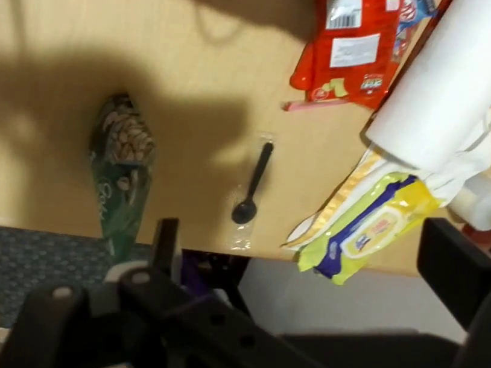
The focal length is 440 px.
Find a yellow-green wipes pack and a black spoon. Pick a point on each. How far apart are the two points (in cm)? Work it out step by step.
Yellow-green wipes pack: pixel (395, 205), depth ~ 68.2 cm
Black spoon: pixel (243, 214), depth ~ 65.9 cm
Gap across the image ~ 23.7 cm
Depth gap = 68.2 - 65.9 = 2.3 cm
Total distance = sqrt(gap across the image**2 + depth gap**2) = sqrt(23.7**2 + 2.3**2) = 23.8 cm
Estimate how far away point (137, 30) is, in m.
0.50
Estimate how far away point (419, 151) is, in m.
0.58
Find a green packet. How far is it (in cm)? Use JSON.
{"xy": [122, 146], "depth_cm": 44.1}
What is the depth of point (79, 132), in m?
0.54
